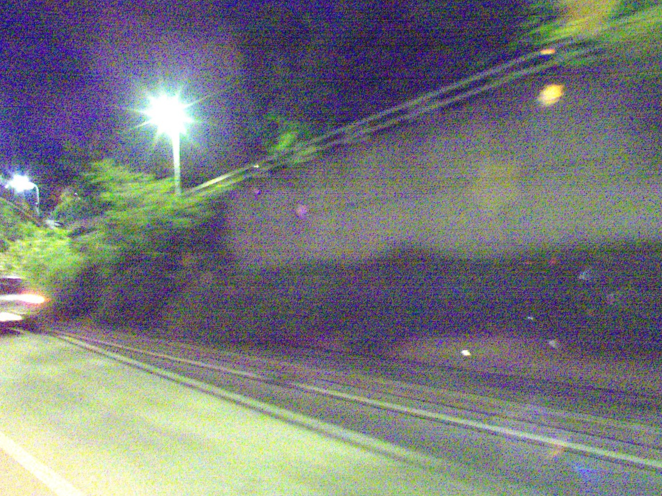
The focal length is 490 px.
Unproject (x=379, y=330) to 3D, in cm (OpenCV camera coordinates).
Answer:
(68, 112, 686)

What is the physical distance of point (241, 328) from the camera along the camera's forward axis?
870cm

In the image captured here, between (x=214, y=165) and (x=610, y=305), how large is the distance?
33414 millimetres

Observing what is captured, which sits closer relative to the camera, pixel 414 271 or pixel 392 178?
pixel 414 271

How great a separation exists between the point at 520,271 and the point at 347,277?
2.66 m

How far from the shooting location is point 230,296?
30.4 ft

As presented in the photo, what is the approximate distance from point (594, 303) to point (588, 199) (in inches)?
64.5

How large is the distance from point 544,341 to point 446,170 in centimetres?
313

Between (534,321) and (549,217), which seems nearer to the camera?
(534,321)

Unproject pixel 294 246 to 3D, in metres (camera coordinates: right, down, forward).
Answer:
(-0.73, -0.02, 10.05)

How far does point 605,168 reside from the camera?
5.96 metres

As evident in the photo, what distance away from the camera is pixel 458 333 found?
6.13m

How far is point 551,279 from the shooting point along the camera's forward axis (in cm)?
554

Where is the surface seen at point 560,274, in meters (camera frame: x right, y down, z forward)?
(2.62, 0.30, 5.52)

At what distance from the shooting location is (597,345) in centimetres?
503

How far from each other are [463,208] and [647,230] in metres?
2.44

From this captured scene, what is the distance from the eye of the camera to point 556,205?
6379 mm

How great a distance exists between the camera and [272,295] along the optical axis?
27.3 ft

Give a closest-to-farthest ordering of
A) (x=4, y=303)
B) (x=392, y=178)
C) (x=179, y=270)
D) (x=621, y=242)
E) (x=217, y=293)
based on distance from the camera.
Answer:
(x=621, y=242), (x=392, y=178), (x=217, y=293), (x=4, y=303), (x=179, y=270)

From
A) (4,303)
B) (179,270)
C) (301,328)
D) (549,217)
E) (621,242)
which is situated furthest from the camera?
(179,270)

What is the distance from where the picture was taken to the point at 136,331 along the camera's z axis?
1148 centimetres

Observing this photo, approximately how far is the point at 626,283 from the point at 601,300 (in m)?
0.28

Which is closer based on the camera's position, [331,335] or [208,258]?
[331,335]
